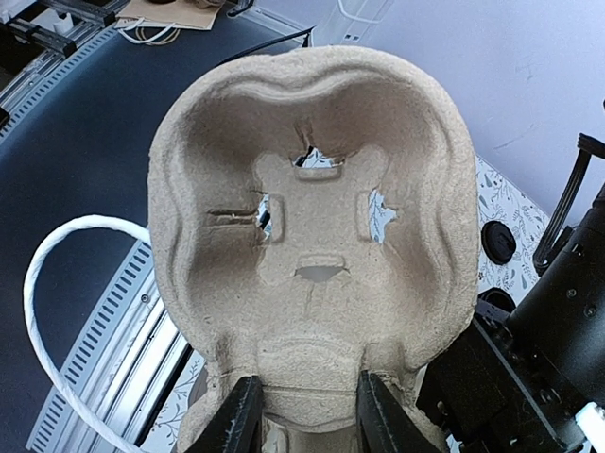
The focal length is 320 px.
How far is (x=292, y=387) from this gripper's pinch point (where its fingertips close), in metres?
0.005

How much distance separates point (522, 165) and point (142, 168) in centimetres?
79.4

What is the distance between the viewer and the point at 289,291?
0.113 meters

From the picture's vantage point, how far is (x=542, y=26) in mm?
384

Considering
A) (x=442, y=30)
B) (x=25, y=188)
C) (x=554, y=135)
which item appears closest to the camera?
(x=25, y=188)

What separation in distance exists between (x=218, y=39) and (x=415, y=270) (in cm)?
62.3

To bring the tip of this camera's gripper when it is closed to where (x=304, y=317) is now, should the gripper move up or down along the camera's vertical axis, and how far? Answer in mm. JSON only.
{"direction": "up", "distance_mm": 22}

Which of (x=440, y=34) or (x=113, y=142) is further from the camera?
(x=440, y=34)

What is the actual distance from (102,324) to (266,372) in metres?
0.352

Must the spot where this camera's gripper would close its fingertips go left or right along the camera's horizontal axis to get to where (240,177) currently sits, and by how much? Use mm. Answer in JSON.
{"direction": "left", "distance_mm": 24}

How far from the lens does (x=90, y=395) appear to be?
0.984 feet

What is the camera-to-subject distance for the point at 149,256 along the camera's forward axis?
0.385 metres

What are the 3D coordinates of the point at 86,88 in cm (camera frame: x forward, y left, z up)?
(44.0, 38.1, 23.9)

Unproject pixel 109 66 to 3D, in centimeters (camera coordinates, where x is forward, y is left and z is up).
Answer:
(46.6, 35.7, 28.9)

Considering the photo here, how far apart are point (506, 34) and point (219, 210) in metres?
0.621

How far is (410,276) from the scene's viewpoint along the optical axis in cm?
10.2

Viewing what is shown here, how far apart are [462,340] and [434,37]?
620 millimetres

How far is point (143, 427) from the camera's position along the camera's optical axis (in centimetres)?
30.7

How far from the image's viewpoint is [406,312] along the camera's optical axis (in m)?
0.098

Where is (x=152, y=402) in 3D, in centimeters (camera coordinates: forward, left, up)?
(32.3, 18.5, -21.8)

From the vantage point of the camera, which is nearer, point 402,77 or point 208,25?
point 402,77

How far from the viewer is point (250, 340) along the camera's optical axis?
9.9 cm

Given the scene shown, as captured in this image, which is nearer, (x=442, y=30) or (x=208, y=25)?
(x=442, y=30)

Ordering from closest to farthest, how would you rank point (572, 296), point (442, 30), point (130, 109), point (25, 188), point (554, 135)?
point (572, 296) → point (25, 188) → point (130, 109) → point (442, 30) → point (554, 135)

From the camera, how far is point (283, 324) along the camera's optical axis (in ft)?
0.332

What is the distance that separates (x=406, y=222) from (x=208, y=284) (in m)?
0.067

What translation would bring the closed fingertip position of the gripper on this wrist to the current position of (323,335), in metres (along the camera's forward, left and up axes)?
(0.002, -0.005, 0.018)
